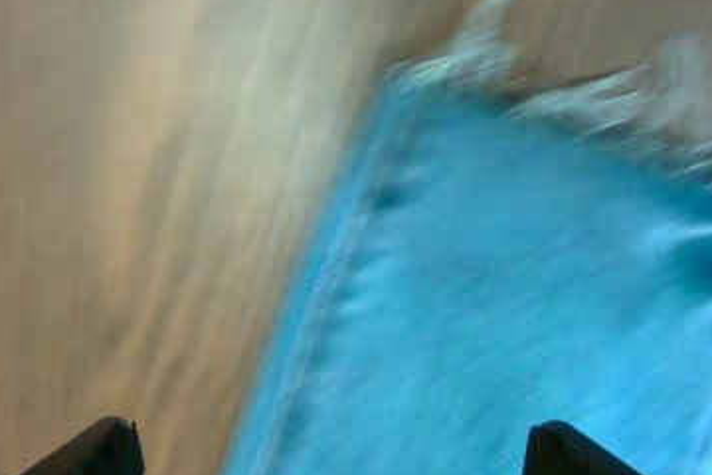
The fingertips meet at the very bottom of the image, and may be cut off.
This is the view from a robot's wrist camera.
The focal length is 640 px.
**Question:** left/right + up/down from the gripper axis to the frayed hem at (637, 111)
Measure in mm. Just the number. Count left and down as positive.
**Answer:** -76, -29

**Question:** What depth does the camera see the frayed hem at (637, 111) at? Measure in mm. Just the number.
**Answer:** 160

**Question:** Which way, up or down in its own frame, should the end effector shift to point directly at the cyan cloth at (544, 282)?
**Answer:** down

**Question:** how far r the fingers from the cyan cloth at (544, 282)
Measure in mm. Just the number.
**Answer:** 108

